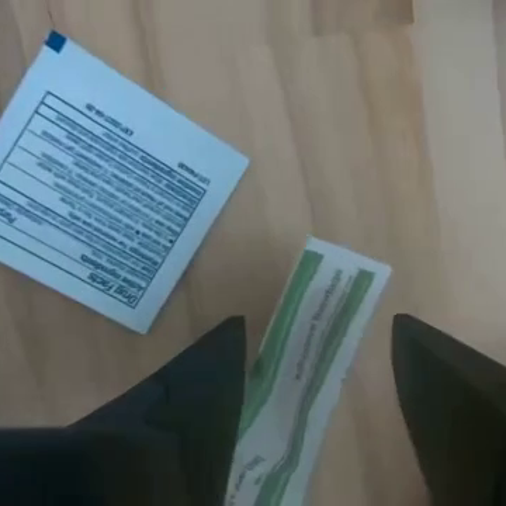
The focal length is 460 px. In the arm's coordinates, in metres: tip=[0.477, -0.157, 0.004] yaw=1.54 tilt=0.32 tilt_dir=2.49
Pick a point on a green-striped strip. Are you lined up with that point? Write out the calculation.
Green-striped strip: at (309, 345)
Where the gripper would land: (320, 329)
Error right in the image ≈ -0.003 m
Error up in the image ≈ -0.004 m
Image right, in the arm's axes = (cos(yaw), sin(yaw)) = (cos(1.54), sin(1.54)) = (0.031, 1.000)
Image up, in the arm's axes = (-sin(yaw), cos(yaw)) = (-1.000, 0.031)
Move = error right × image right + error up × image up = -0.003 × (0.031, 1.000) + (-0.004) × (-1.000, 0.031) = (0.004, -0.003) m
Goal = tip + move = (0.477, -0.157) + (0.004, -0.003) = (0.481, -0.160) m
Length of the move = √(0.004² + (-0.003)²) = 0.005 m
Lined up (within 0.02 m)? 0.005 < 0.02, so yes
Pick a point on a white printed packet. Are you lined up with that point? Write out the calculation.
White printed packet: at (94, 197)
Where the gripper would land: (320, 329)
Error right in the image ≈ -0.052 m
Error up in the image ≈ 0.031 m
Image right, in the arm's axes = (cos(yaw), sin(yaw)) = (cos(1.54), sin(1.54)) = (0.031, 1.000)
Image up, in the arm's axes = (-sin(yaw), cos(yaw)) = (-1.000, 0.031)
Move = error right × image right + error up × image up = -0.052 × (0.031, 1.000) + 0.031 × (-1.000, 0.031) = (-0.033, -0.051) m
Goal = tip + move = (0.477, -0.157) + (-0.033, -0.051) = (0.444, -0.208) m
Length of the move = √((-0.033)² + (-0.051)²) = 0.061 m
Lined up (within 0.02 m)? 0.061 ≥ 0.02, so no
